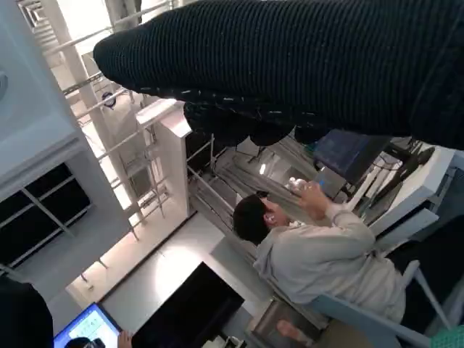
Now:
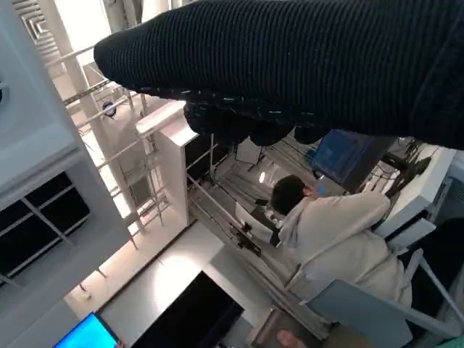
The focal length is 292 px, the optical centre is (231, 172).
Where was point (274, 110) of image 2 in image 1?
on the gripper
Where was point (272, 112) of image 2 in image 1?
on the gripper
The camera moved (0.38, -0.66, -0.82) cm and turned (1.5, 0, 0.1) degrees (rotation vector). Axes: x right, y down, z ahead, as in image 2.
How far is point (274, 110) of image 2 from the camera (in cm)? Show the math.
In image 1: it moves with the camera, so can't triangulate
Estimated depth ≈ 7.0 cm
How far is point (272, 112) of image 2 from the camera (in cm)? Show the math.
In image 1: it moves with the camera, so can't triangulate
Estimated depth ≈ 7.1 cm
